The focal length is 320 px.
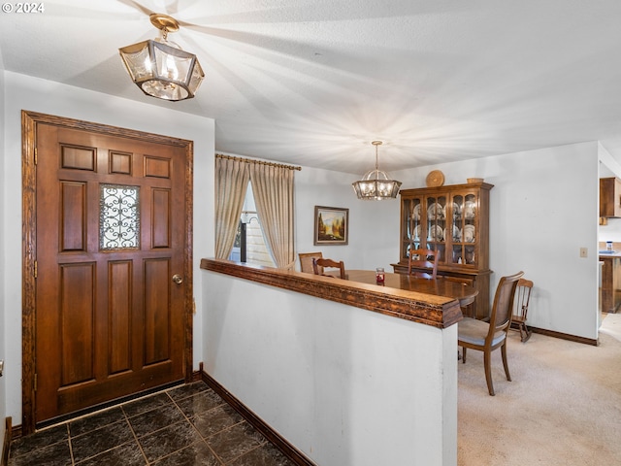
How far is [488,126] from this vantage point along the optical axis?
3.12 metres

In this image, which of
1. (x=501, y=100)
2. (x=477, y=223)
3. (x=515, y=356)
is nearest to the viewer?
(x=501, y=100)

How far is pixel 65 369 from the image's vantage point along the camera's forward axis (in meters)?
2.23

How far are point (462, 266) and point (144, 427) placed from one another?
13.2 ft

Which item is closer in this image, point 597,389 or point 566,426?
point 566,426

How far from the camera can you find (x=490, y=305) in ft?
14.8

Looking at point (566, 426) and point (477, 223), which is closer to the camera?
point (566, 426)

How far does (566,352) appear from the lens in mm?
3467

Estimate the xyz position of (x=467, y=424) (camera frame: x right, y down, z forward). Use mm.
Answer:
(1094, 1338, 2205)

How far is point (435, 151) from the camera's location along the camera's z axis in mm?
4129

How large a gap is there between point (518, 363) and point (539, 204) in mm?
2064

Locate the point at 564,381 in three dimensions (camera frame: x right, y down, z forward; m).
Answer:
(2.27, 1.32, 2.82)

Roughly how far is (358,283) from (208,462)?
1.40 metres

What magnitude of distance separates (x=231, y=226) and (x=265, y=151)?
109 centimetres

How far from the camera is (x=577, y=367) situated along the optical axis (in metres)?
3.10

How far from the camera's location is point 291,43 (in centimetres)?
176

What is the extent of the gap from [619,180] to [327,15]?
19.9 ft

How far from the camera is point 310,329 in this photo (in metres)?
1.74

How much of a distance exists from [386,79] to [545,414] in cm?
269

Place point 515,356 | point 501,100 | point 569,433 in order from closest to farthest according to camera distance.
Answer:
1. point 569,433
2. point 501,100
3. point 515,356

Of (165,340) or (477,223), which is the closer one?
(165,340)

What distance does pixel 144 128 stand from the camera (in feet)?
8.40

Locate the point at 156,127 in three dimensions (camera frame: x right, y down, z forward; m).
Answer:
(-1.28, -0.88, 2.63)
